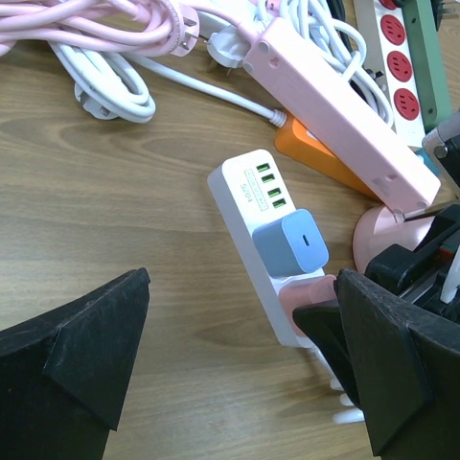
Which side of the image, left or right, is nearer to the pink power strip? right
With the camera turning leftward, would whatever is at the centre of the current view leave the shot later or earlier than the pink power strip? later
